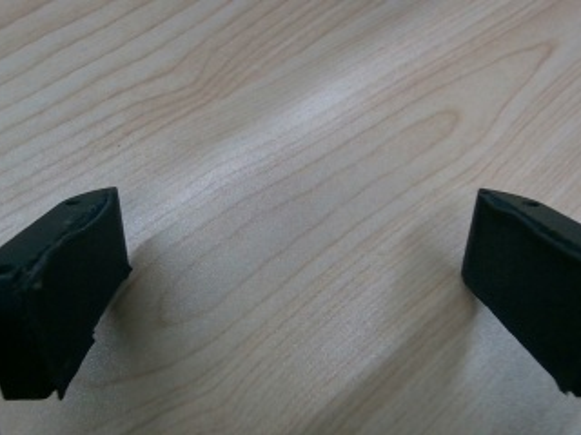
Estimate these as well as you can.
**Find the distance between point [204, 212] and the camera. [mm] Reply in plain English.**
The distance from the camera to point [204, 212] is 103 mm.

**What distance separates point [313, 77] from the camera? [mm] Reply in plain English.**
The distance between the lens and point [313, 77] is 124 mm.

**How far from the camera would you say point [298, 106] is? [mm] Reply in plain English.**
The distance between the lens and point [298, 106] is 119 mm.

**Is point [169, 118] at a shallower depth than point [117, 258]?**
no

